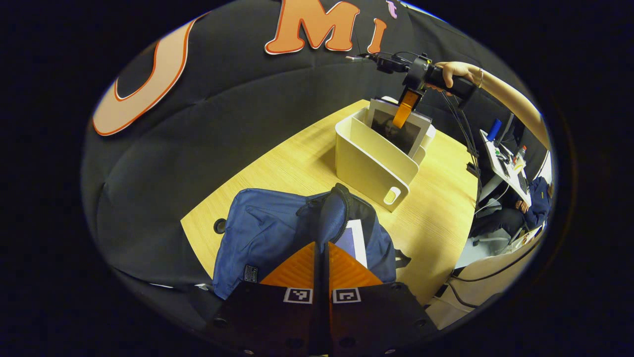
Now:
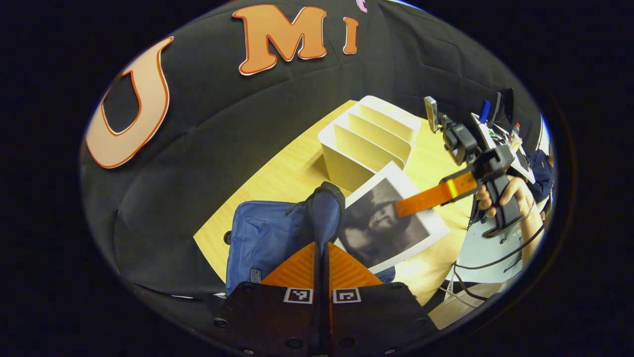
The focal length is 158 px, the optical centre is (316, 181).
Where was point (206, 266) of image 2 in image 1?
[191, 254]
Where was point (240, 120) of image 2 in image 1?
[253, 100]
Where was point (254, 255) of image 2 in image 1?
[251, 250]
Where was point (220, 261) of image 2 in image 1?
[207, 250]
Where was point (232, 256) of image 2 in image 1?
[224, 247]
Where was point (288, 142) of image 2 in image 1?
[296, 131]
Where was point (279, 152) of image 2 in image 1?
[285, 141]
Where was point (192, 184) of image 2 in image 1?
[188, 163]
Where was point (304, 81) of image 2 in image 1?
[325, 72]
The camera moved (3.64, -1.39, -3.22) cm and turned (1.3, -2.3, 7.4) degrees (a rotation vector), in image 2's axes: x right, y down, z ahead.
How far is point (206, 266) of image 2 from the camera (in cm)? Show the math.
Same point in image 1: (191, 254)
Lens distortion: too large to triangulate
Estimated depth ≈ 42.5 cm
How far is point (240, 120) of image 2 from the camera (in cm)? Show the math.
Same point in image 1: (253, 100)
Lens distortion: too large to triangulate
Estimated depth ≈ 39.3 cm
